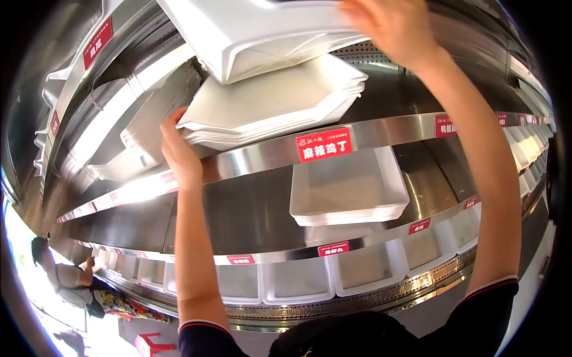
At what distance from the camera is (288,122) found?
25.0cm

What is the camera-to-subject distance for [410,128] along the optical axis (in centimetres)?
34.6

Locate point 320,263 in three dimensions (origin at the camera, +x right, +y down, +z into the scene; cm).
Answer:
(18.2, 39.1, 77.4)

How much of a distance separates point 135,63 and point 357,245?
1170mm

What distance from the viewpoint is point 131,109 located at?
0.45m

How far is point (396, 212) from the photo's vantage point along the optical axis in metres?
0.35

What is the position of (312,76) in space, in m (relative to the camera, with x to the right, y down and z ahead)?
(0.069, -0.232, 0.361)

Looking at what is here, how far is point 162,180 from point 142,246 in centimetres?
140.4

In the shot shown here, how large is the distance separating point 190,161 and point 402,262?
0.76m

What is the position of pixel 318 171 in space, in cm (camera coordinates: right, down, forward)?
(10.1, -2.2, 49.1)

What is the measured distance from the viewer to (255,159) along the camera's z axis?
170.17 inches

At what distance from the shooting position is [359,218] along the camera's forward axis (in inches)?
16.60

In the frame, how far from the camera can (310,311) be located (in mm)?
651

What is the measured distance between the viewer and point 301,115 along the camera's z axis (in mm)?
242

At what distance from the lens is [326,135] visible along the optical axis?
250 millimetres

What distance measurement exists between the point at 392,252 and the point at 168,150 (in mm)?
801

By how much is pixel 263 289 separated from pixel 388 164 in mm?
633
